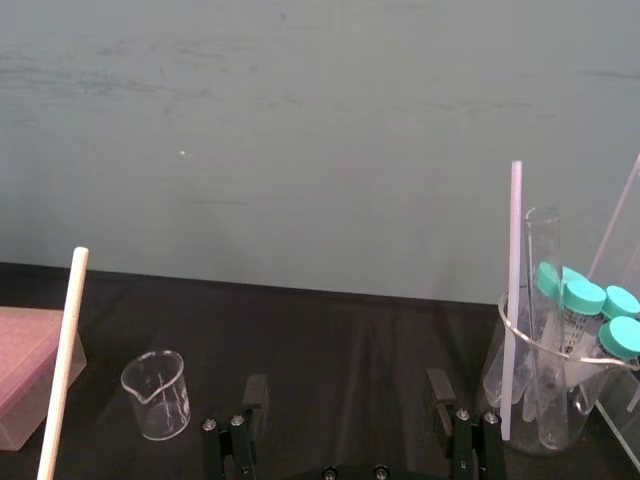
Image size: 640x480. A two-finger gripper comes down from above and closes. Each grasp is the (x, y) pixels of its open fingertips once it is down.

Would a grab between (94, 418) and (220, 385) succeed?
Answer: Yes

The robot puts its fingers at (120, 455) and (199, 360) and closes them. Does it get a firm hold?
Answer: Yes

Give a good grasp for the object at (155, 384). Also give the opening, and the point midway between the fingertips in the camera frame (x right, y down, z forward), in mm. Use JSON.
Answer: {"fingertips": [[113, 418], [203, 384]], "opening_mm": 61, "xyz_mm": [-115, 109, 275]}

